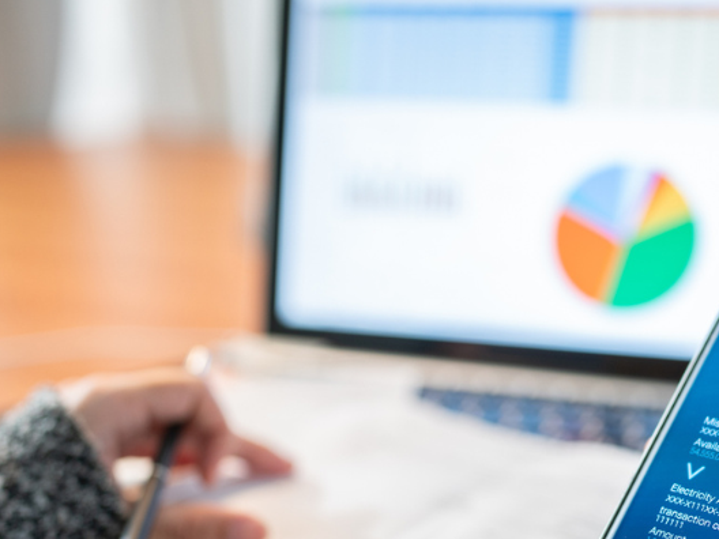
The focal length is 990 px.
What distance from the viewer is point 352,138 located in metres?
0.62

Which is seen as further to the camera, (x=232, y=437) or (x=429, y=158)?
(x=429, y=158)

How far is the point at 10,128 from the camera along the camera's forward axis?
2.57 meters

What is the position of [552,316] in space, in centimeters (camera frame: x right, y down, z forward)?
(11, 3, 58)

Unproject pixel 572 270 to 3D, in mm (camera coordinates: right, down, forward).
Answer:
(124, 0, 567)

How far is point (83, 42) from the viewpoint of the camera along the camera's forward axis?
2.81 metres

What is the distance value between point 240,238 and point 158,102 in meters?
2.04

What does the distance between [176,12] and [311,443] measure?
267 centimetres

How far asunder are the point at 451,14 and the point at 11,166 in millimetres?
1170

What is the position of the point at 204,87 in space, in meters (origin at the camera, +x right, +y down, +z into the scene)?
(-0.47, -0.56, 3.15)

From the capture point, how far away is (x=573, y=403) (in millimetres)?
603

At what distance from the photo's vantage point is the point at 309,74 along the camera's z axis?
0.63 m

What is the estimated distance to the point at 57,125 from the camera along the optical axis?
2709 mm

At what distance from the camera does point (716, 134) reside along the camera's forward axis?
54cm

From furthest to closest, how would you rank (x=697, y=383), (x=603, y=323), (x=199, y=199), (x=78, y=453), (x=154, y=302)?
(x=199, y=199) → (x=154, y=302) → (x=603, y=323) → (x=78, y=453) → (x=697, y=383)

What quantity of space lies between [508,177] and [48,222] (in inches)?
30.0

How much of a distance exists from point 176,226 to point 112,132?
4.86 feet

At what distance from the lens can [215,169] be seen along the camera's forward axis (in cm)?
169

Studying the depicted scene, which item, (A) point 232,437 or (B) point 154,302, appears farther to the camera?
(B) point 154,302

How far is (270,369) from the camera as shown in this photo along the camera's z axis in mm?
686

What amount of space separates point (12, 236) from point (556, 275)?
747 millimetres

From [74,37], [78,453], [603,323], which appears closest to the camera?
[78,453]

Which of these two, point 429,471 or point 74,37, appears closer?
point 429,471
